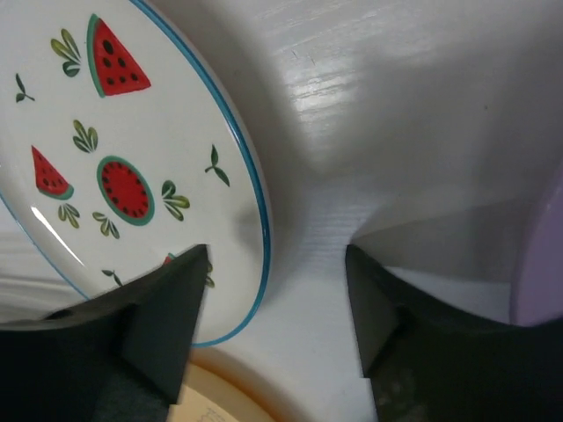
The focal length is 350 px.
The camera is separated from the spot at (139, 23) by 0.14 meters.
The camera's distance to the spot at (233, 327) comes out to 0.19 meters.
The camera is separated from the spot at (364, 117) by 0.12 meters.
Relative to the camera, the spot at (333, 407) sits at a depth of 0.21 meters.
